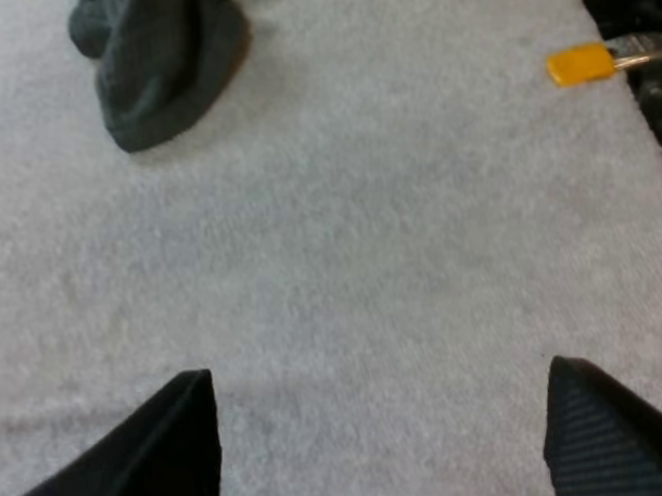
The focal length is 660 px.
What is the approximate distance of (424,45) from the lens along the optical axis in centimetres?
38.2

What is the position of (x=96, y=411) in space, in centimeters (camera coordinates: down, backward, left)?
(6.9, -28.0, 9.8)

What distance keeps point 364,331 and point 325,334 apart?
0.02m

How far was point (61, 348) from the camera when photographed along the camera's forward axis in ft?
1.00

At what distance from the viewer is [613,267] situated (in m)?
0.26

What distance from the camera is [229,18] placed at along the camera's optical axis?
1.398 feet

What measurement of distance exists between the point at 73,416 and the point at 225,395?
6.8 centimetres

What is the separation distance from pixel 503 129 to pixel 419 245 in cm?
8.0

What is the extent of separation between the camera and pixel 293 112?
0.37 metres

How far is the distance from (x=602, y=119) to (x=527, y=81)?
4.7 centimetres

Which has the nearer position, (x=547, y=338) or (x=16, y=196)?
(x=547, y=338)

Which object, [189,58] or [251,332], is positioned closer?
[251,332]

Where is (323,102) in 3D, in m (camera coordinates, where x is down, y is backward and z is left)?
(-0.080, -0.367, 0.004)

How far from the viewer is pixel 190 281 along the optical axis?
30.9cm

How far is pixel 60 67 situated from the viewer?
449 mm

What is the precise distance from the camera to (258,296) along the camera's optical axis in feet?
0.96

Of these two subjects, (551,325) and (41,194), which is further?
(41,194)

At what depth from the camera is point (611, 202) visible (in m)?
0.28

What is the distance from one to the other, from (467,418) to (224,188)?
174 millimetres

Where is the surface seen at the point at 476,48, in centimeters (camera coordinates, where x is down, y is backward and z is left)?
(-11.1, -36.9, -8.1)

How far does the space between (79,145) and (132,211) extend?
2.91 inches
